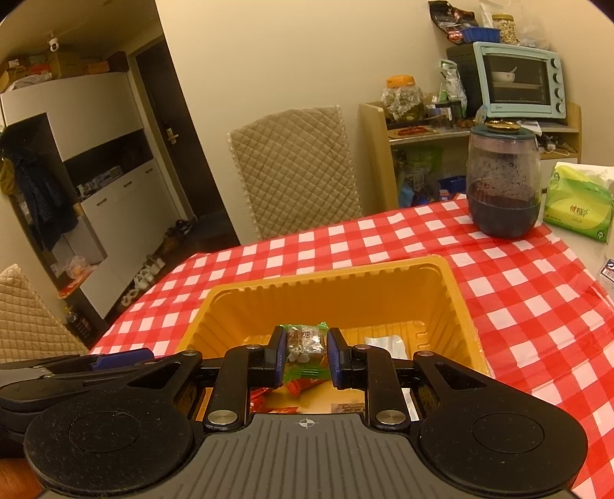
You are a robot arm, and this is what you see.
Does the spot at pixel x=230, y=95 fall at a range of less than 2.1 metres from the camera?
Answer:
Yes.
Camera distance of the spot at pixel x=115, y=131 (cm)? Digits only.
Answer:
202.5
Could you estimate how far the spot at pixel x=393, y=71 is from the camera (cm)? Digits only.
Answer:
97.7
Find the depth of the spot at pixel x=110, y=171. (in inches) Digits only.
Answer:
83.4
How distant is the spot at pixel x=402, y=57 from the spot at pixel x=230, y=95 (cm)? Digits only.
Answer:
77.2
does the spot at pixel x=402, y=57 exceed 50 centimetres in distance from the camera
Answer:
Yes.
